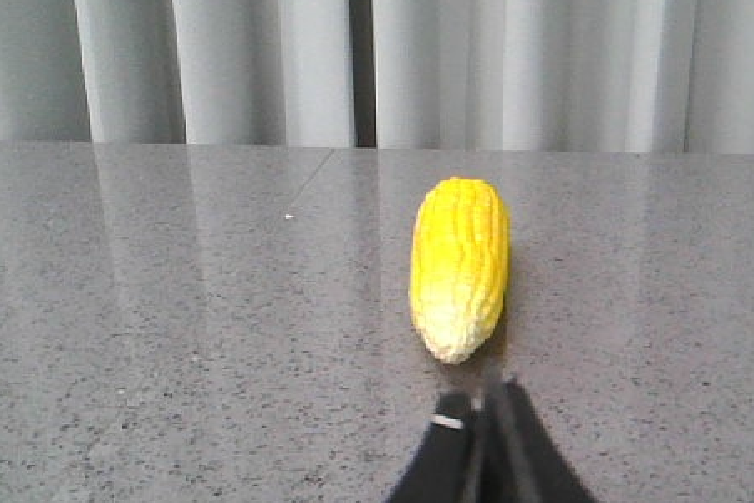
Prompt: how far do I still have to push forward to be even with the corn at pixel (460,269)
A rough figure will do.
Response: About 24 cm

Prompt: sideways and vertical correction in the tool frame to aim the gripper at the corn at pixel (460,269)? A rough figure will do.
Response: Left by 1 cm / down by 8 cm

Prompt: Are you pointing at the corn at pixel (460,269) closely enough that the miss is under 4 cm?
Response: No

